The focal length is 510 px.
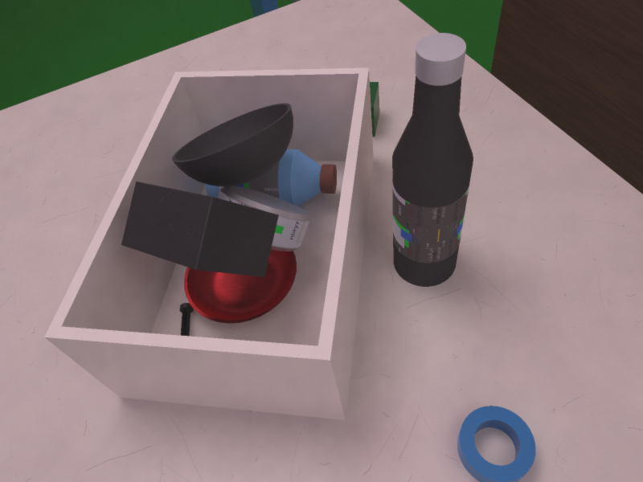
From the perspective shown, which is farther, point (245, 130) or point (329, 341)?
point (245, 130)

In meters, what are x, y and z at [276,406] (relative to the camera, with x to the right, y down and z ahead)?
(-0.036, 0.133, 0.406)

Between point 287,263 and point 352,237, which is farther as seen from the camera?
point 287,263

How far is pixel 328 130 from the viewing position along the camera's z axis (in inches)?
21.54

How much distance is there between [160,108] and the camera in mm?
488

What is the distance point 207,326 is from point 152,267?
0.248 ft

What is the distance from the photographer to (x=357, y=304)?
18.28 inches

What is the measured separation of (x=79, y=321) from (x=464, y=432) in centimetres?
29.6

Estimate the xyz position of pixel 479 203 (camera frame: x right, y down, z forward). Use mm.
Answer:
(164, -39, 525)

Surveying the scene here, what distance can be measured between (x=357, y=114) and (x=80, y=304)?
10.77 inches

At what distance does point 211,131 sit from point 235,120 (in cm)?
2.5

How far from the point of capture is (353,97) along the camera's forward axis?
50.8cm

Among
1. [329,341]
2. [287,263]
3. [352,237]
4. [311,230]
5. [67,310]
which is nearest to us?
[329,341]

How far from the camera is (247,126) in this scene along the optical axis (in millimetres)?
497

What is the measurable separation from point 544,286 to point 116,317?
14.79 inches

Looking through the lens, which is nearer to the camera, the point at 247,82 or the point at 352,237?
the point at 352,237

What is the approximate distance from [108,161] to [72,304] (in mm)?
320

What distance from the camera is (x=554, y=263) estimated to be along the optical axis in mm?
472

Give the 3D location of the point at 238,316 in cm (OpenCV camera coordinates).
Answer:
(-7.7, 6.9, 46.5)

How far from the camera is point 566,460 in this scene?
1.223 feet

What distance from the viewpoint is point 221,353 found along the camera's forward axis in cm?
33.0

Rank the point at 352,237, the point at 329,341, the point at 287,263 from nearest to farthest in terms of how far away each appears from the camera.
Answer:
1. the point at 329,341
2. the point at 352,237
3. the point at 287,263

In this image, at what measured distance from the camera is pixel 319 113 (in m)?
0.53
